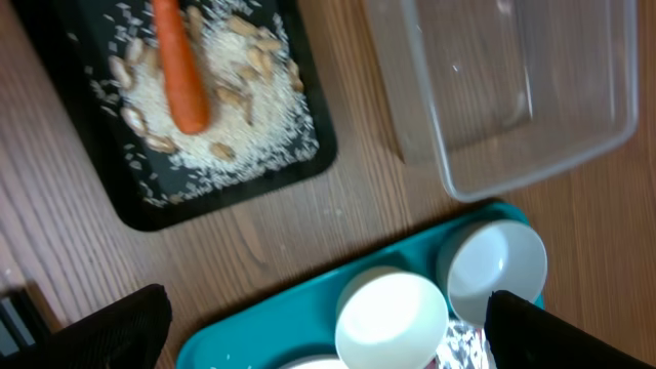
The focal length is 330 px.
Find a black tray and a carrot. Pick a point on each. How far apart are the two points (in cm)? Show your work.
Black tray: at (51, 16), depth ≈ 25.0 cm
Carrot: at (186, 91), depth ≈ 25.8 cm
Gap in the image plane ≈ 11.3 cm
Depth gap = 25.8 - 25.0 = 0.8 cm
Straight-line distance = sqrt(gap in the image plane^2 + depth gap^2) = sqrt(11.3^2 + 0.8^2) = 11.3 cm
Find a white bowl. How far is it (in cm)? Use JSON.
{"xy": [393, 321], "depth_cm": 37.6}
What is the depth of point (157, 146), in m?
0.29
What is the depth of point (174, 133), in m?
0.28
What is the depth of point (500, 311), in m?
0.09
